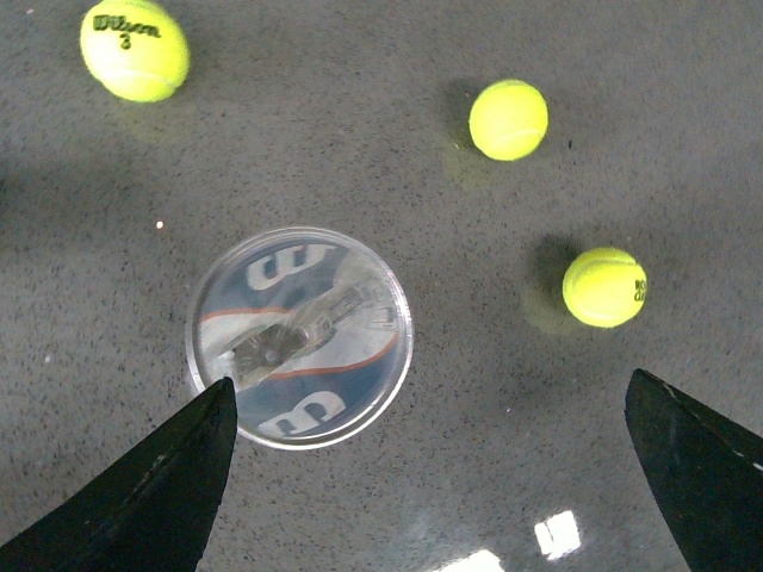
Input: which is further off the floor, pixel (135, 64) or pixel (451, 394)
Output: Pixel (135, 64)
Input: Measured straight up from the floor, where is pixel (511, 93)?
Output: 2.3 inches
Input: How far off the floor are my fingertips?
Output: 10.6 inches
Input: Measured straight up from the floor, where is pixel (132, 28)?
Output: 2.5 inches
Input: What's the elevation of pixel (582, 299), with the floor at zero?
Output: 2.0 inches
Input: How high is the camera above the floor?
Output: 14.5 inches
